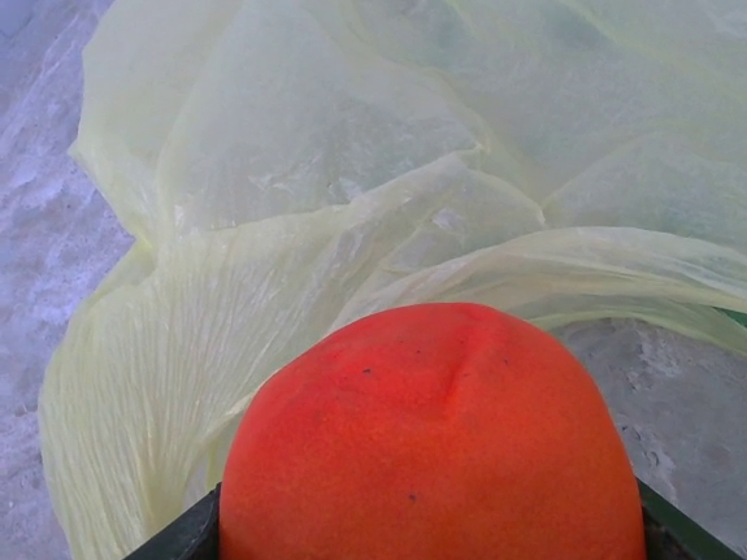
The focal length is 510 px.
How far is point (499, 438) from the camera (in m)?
0.07
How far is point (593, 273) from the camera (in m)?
0.20
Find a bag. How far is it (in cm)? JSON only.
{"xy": [318, 159], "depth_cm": 23.8}
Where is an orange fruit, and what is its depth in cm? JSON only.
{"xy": [431, 464], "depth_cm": 6.8}
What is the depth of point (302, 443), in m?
0.07
